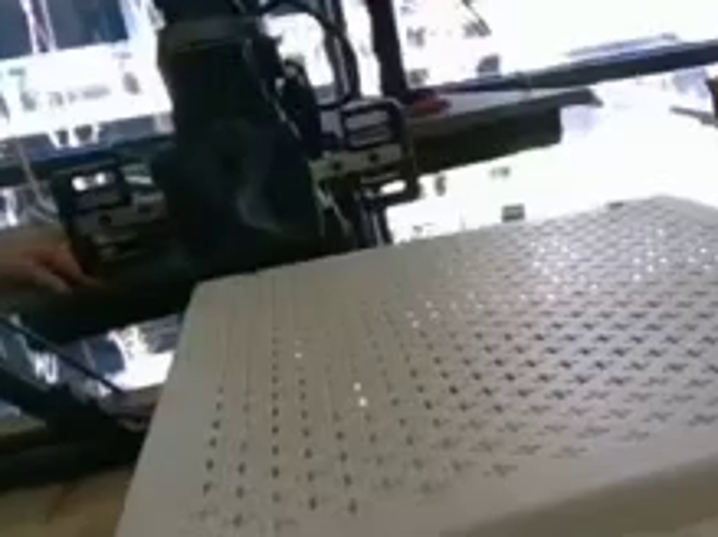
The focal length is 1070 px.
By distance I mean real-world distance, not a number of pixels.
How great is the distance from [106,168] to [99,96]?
3270 mm

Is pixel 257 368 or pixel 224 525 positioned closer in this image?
pixel 224 525

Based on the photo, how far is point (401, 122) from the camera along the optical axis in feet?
1.97

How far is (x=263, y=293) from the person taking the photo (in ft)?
1.47

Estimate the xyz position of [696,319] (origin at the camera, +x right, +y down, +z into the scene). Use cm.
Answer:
(9.7, 1.4, 29.3)

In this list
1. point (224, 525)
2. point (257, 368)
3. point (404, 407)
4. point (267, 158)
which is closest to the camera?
point (224, 525)

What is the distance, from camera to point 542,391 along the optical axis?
10.45 inches

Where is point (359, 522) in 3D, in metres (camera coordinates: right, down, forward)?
(0.000, 0.051, 0.215)

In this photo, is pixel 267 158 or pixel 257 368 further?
pixel 267 158

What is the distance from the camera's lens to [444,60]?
3810 mm

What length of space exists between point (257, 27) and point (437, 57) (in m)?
3.28

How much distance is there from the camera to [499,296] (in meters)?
0.36

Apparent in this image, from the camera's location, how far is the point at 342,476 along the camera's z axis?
0.24 metres

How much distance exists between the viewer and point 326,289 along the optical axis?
430 mm

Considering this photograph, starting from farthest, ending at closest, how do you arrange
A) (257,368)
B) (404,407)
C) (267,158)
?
(267,158) > (257,368) > (404,407)

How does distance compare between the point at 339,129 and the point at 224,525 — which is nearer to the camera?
the point at 224,525

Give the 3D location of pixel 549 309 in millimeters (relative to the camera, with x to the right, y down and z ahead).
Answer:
(61, 13, 336)

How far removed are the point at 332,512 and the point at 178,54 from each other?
411 millimetres

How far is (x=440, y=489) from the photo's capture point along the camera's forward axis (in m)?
0.22

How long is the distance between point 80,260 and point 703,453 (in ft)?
1.48

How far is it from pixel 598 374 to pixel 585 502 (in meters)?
0.07

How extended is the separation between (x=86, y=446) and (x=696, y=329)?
0.56 m

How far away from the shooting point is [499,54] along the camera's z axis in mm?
3813
